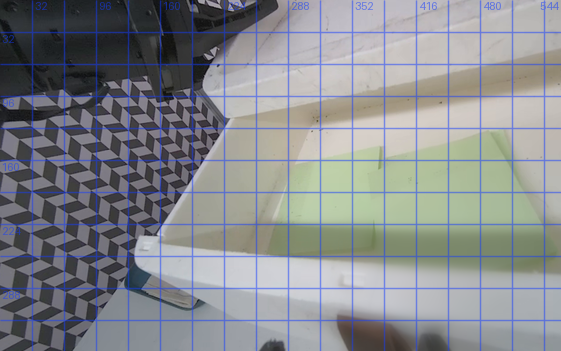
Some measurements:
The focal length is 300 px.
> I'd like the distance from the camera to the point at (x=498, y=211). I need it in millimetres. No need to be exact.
Depth: 134 mm.
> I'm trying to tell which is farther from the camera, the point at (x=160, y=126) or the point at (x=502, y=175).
the point at (x=160, y=126)
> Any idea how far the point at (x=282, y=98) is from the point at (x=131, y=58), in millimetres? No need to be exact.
They're about 102 mm apart.
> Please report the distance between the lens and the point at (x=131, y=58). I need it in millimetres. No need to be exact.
It's about 203 mm away.
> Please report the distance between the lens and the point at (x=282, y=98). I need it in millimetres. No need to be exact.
It's roughly 180 mm from the lens.
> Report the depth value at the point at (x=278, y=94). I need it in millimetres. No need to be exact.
Estimated at 179 mm.
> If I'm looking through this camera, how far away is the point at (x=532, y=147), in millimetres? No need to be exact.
Looks like 140 mm.
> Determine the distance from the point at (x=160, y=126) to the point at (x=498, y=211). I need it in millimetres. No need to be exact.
Best guess: 698 mm.
